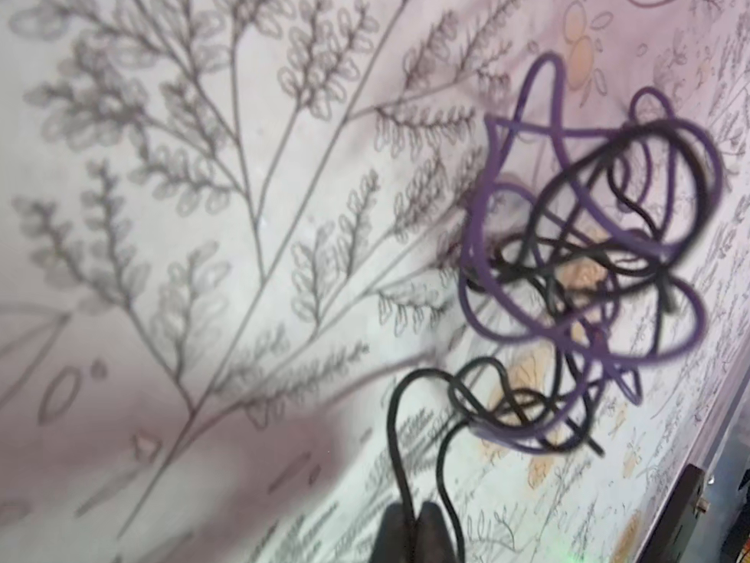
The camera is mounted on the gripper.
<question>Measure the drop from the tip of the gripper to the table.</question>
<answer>0.7 inches</answer>
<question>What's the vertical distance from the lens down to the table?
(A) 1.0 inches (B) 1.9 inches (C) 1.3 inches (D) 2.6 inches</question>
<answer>D</answer>
